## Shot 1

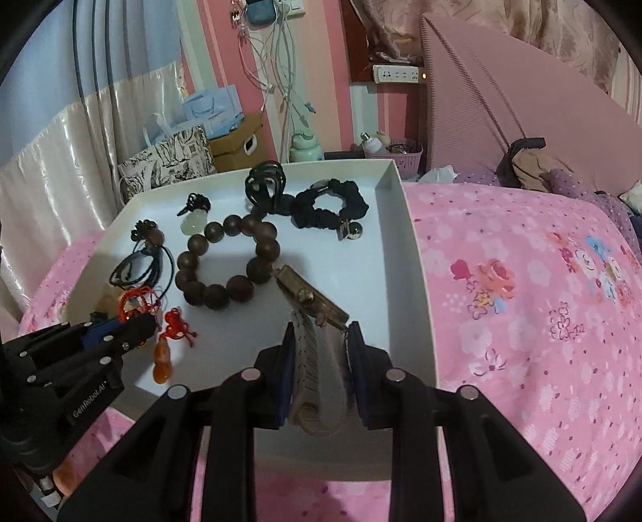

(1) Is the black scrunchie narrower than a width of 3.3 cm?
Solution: No.
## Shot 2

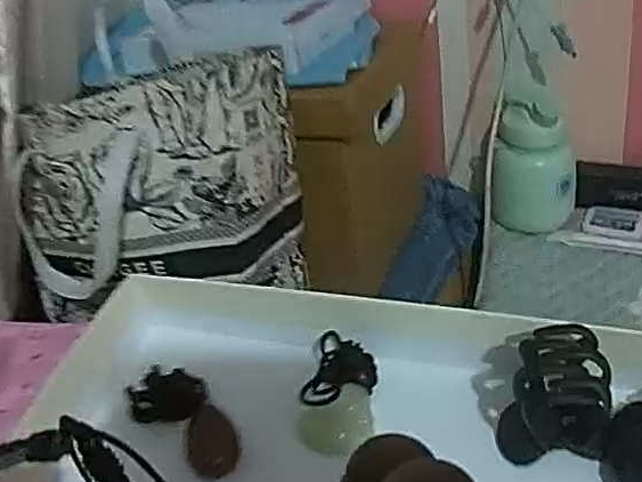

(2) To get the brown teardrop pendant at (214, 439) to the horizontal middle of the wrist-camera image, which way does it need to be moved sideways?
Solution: Right.
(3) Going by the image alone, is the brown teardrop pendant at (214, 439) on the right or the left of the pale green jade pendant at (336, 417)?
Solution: Left.
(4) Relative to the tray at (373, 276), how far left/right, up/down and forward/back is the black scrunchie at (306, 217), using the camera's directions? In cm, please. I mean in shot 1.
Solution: 5.0 cm to the left, 4.9 cm up, 3.4 cm forward.
